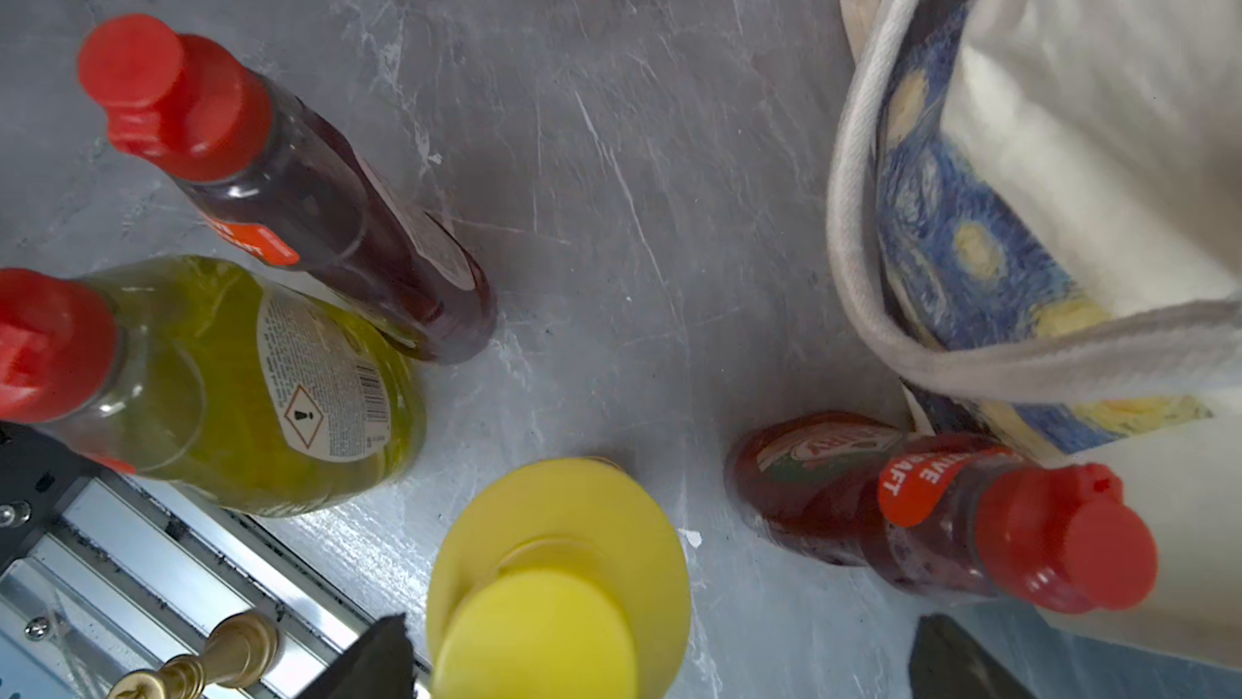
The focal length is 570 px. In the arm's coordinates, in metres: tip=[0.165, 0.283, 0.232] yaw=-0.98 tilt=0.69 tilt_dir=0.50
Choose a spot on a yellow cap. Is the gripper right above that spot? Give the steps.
Yellow cap: at (544, 690)
Going straight down, the gripper lands at: (660, 627)
Offset right in the picture ≈ -0.017 m
Offset up in the picture ≈ 0.001 m
Picture right, in the arm's axes = (cos(yaw), sin(yaw)) = (cos(-0.98), sin(-0.98)) = (0.557, -0.830)
Picture up, in the arm's axes = (-sin(yaw), cos(yaw)) = (0.830, 0.557)
Move = offset right * picture right + offset up * picture up = -0.017 * (0.557, -0.830) + 0.001 * (0.830, 0.557) = (-0.009, 0.015) m
Target = tip + move = (0.165, 0.283) + (-0.009, 0.015) = (0.156, 0.298) m
Length of the move = sqrt((-0.009)^2 + 0.015^2) = 0.017 m
Lined up (within 0.02 m)? 0.017 < 0.02, so yes
